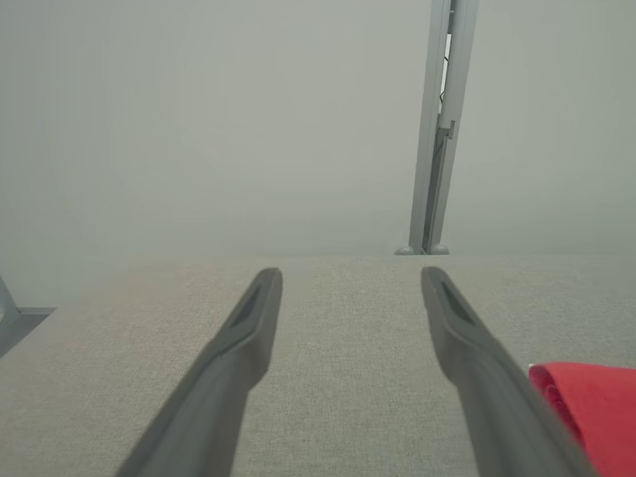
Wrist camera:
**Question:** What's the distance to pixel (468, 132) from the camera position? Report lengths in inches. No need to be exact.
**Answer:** It's about 26 inches away.

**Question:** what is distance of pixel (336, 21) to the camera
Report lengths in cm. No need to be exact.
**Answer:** It's 60 centimeters away.

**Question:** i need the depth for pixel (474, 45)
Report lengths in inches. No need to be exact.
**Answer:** Looks like 24 inches.

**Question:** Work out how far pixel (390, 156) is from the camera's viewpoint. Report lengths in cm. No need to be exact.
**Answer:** I'd say 69 centimeters.

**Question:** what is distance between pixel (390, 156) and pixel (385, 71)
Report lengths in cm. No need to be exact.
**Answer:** Just about 15 centimeters.

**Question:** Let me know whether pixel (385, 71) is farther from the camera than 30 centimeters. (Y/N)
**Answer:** Y.

